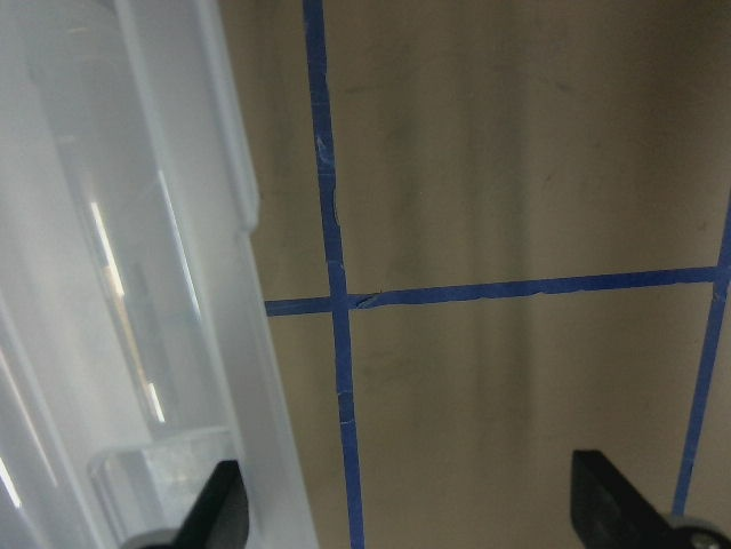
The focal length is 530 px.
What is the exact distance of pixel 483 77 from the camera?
0.914 feet

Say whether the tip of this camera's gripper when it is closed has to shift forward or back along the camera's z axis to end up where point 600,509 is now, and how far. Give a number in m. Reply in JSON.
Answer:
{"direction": "back", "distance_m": 0.033}

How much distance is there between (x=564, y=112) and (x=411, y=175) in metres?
0.089

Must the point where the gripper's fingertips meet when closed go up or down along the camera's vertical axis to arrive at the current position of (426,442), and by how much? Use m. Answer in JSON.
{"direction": "down", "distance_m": 0.055}

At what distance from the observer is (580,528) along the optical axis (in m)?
0.140

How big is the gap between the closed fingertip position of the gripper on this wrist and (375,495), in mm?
230

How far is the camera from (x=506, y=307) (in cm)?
32.5

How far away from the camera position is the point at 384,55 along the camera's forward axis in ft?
0.892

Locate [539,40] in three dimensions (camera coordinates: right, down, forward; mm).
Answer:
(89, -121, 274)

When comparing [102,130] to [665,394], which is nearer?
[102,130]

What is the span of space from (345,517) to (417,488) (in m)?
0.055

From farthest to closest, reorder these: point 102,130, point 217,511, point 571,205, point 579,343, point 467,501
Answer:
point 467,501 → point 579,343 → point 571,205 → point 102,130 → point 217,511

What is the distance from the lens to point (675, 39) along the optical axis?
0.277 m

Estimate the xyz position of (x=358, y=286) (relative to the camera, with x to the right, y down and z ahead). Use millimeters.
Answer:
(-6, 7, 315)

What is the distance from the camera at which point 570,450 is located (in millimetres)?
366

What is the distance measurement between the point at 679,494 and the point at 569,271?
205 millimetres

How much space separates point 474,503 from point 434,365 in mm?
118

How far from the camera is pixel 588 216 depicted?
1.012 feet

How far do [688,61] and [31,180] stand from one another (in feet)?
1.142

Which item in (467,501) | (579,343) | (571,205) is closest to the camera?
(571,205)

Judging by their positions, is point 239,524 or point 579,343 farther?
point 579,343

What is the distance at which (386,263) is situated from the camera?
31.1 cm

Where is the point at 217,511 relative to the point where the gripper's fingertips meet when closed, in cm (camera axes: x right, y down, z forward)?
(-4.5, -0.5, -4.3)

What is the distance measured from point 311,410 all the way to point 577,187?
211mm

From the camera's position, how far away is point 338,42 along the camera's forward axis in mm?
269

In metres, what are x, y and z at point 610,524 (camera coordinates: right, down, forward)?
(0.056, 0.058, 0.122)

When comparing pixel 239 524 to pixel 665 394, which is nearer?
pixel 239 524
